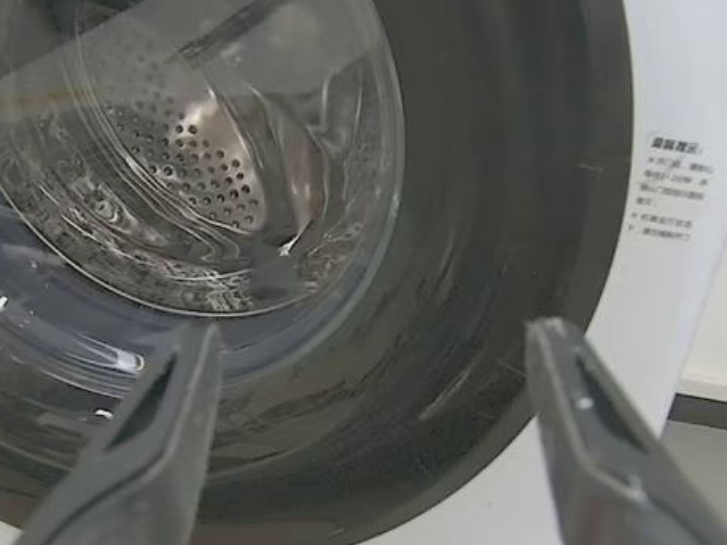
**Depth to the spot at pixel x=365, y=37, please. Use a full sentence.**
The distance from the camera to the spot at pixel x=365, y=37 is 36.1 centimetres.

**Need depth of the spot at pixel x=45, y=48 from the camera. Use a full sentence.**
The camera is separated from the spot at pixel x=45, y=48 by 43.8 centimetres.

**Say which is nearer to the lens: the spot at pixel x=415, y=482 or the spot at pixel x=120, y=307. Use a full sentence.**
Between the spot at pixel x=415, y=482 and the spot at pixel x=120, y=307, the one more in the foreground is the spot at pixel x=415, y=482.

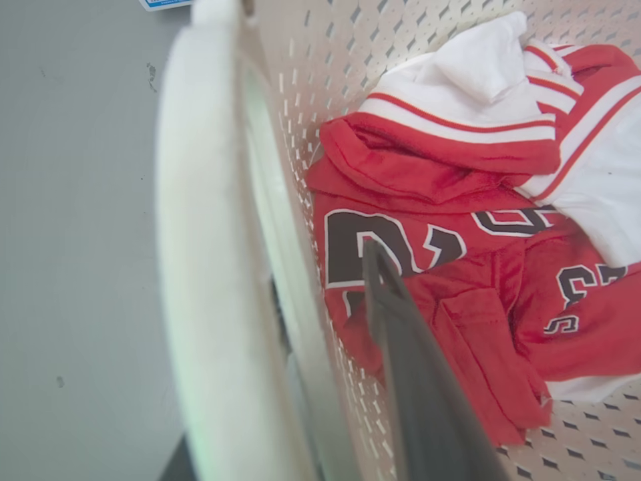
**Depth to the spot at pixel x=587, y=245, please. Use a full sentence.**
The distance from the camera to the spot at pixel x=587, y=245 is 18.0 centimetres.

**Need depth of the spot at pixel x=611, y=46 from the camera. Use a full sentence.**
The camera is separated from the spot at pixel x=611, y=46 by 19.1 centimetres.

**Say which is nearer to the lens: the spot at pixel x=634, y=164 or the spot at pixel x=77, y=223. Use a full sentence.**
Between the spot at pixel x=634, y=164 and the spot at pixel x=77, y=223, the one more in the foreground is the spot at pixel x=634, y=164.

